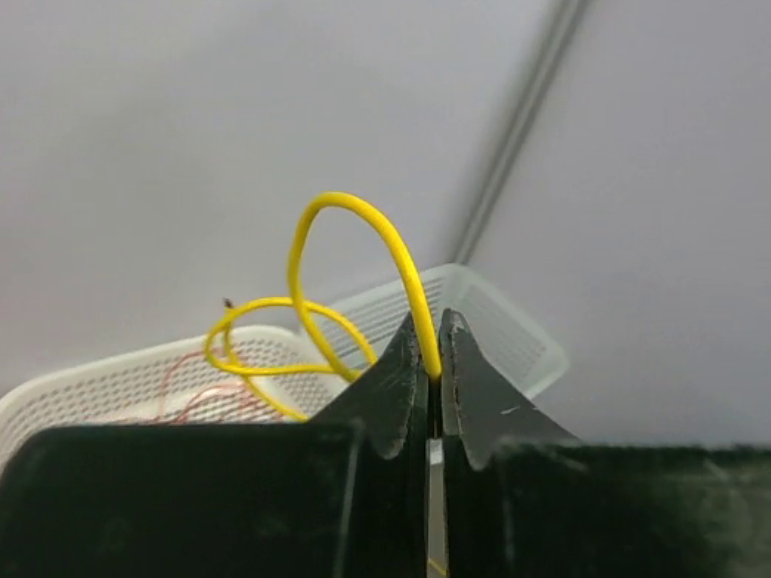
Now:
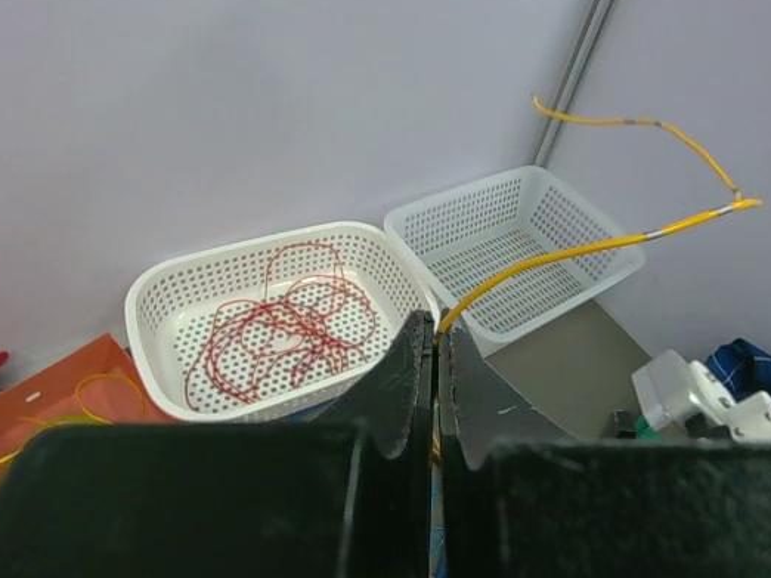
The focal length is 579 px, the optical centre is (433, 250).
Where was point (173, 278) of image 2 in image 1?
[45, 398]
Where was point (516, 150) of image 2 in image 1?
[438, 248]
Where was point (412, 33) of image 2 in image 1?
[340, 132]
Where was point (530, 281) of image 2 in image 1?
hidden
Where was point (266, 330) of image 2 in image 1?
hidden
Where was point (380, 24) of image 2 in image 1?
[307, 122]
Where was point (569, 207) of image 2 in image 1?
[491, 307]
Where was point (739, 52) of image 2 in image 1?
[657, 166]
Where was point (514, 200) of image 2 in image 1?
[434, 299]
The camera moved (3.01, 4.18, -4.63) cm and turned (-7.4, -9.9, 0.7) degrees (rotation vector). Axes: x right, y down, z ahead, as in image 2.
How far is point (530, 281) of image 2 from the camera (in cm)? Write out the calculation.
Match in image 1: hidden, so can't triangulate
Depth: about 94.8 cm
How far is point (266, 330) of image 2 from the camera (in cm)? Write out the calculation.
Match in image 1: hidden, so can't triangulate
Depth: about 77.5 cm
